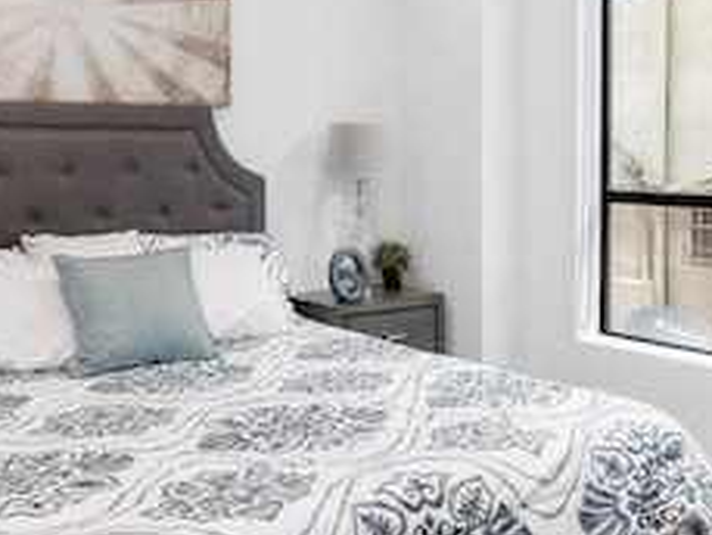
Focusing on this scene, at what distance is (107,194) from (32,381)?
104cm

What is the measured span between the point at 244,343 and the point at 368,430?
1.08 m

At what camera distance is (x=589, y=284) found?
4181mm

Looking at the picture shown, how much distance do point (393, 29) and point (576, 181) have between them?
1.08m

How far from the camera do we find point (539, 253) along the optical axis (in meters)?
4.28

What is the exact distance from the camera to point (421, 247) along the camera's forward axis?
4493 mm

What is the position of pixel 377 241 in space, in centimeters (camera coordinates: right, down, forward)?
(10, -12, 456)

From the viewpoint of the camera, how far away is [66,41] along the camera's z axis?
3643 millimetres

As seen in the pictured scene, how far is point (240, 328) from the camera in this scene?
133 inches

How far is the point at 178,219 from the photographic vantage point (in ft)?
12.7

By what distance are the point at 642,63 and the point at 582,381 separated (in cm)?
126

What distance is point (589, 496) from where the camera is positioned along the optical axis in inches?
89.1

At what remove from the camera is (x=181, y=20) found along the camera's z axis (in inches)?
153

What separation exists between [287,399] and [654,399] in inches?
69.9

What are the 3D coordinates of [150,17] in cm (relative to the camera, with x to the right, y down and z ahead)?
(-75, -93, 381)

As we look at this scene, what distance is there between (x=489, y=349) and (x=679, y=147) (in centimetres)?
110

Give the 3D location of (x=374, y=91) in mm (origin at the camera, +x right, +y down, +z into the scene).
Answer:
(82, -765, 4483)

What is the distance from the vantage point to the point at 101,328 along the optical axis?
9.69ft
